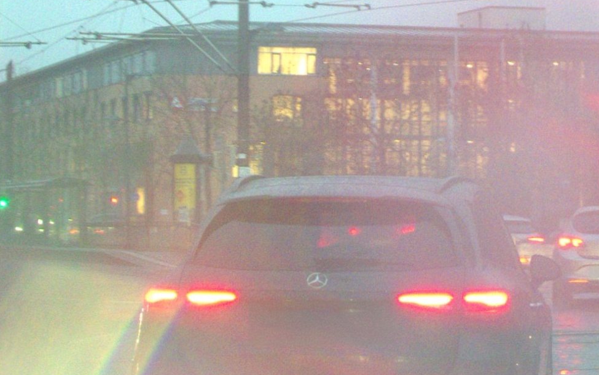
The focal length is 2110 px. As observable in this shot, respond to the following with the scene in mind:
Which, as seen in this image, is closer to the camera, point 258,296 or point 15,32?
point 258,296

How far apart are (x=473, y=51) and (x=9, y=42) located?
4648cm

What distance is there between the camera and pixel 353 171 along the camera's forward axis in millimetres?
8836

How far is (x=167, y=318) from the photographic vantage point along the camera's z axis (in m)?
8.92

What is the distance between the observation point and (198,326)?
890cm

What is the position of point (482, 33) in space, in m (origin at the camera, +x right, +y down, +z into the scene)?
(0.76, -0.63, 8.73)

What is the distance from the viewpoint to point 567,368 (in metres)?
8.77

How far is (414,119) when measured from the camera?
28.9 feet

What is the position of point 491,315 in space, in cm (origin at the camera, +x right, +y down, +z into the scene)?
(81, 53, 883)

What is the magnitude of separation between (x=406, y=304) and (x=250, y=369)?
71 cm

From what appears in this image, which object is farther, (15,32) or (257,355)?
(15,32)

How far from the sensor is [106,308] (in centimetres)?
893

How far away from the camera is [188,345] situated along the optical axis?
8.87 m

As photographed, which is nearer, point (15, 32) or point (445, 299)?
point (445, 299)

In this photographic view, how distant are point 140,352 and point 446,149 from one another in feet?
5.09

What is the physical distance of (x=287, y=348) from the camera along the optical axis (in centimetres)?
882

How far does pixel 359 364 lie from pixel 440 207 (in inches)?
28.9

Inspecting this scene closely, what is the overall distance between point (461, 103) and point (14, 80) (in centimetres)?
3769

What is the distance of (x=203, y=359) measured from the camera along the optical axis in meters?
8.88

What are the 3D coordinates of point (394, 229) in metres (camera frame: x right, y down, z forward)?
(0.40, 0.18, 8.84)

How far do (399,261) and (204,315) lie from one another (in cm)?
85
